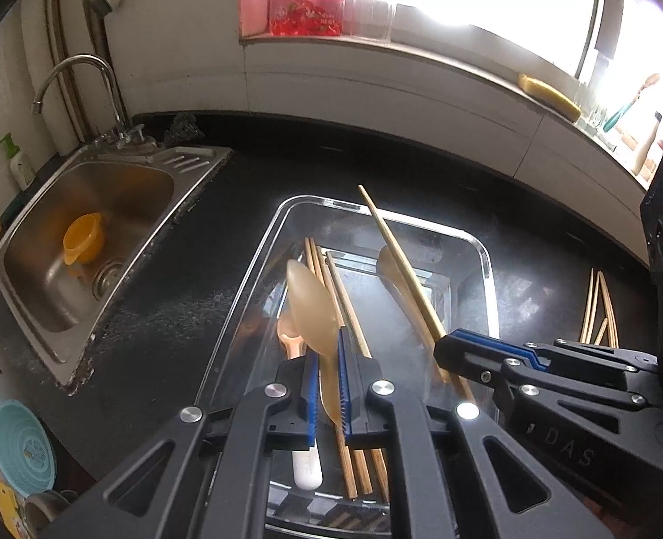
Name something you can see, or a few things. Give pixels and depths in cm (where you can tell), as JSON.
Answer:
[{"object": "black counter", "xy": [182, 300], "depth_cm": 23.0}, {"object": "clear tray", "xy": [253, 265]}, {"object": "sink", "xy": [36, 230]}, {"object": "window sill", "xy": [455, 63]}]

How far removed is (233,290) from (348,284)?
0.107 metres

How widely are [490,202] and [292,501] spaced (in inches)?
17.11

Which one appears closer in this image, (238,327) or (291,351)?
(238,327)

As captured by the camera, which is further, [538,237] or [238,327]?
[538,237]

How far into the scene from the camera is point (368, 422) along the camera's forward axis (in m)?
0.067

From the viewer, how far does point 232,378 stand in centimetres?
17.9

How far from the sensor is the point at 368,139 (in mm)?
365

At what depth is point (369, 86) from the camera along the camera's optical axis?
0.308 metres

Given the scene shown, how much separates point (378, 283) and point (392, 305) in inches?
1.00

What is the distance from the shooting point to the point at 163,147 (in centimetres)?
36.4

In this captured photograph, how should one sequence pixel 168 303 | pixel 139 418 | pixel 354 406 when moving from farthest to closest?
pixel 168 303, pixel 139 418, pixel 354 406

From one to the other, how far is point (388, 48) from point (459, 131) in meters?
0.153

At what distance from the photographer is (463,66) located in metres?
0.257

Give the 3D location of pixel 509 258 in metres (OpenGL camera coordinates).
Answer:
(0.228, 0.014, -0.295)

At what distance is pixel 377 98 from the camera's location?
0.320 metres

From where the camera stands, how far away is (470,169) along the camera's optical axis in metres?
0.350

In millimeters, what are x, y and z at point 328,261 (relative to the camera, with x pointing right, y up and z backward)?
(-3, 8, -261)
